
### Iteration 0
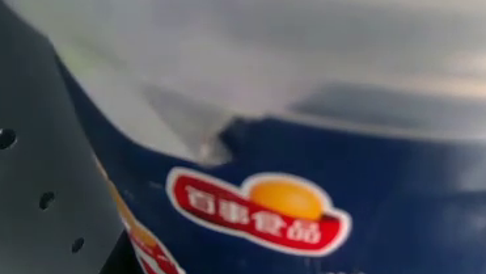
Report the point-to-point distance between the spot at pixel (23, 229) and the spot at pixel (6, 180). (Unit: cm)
1.7
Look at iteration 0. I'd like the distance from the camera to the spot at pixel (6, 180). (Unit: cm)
10.0

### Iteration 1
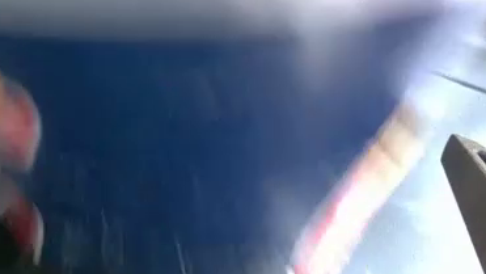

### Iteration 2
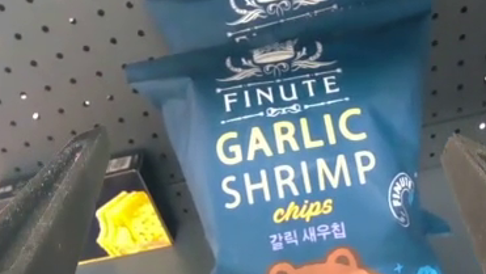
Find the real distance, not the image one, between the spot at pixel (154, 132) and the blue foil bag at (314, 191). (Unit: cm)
22.3
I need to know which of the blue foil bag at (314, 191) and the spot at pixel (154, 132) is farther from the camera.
spot at pixel (154, 132)
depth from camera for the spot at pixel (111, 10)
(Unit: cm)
35.8
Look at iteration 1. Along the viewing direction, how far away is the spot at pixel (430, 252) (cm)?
22.3
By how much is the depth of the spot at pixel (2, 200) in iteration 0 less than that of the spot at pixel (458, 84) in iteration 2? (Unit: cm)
31.4

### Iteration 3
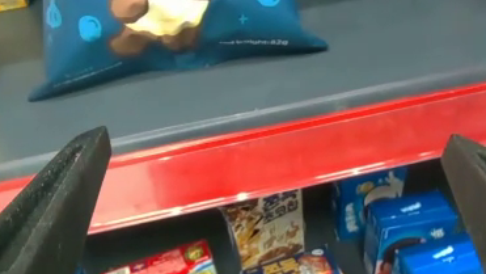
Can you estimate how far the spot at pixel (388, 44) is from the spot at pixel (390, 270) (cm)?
37.8
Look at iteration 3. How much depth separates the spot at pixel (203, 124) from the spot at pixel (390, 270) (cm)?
31.8
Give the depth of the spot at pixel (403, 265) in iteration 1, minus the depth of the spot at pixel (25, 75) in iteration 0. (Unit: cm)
12.3
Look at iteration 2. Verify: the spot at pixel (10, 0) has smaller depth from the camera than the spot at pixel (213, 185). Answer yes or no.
no
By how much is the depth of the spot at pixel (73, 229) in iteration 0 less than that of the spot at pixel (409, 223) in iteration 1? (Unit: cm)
10.7
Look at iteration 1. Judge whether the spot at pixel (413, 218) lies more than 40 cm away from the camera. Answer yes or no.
no
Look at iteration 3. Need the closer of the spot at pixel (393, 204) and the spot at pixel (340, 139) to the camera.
spot at pixel (340, 139)
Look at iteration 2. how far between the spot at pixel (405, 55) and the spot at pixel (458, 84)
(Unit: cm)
17.2
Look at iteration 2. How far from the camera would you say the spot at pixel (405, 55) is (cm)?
27.7
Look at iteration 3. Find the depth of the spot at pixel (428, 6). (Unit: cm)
35.4
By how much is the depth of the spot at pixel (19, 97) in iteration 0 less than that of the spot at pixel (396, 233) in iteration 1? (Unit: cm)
13.4
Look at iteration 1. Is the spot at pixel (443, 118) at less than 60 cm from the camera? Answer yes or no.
yes
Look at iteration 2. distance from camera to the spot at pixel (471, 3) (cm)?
37.4
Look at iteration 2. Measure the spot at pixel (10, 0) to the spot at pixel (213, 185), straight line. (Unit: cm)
23.5
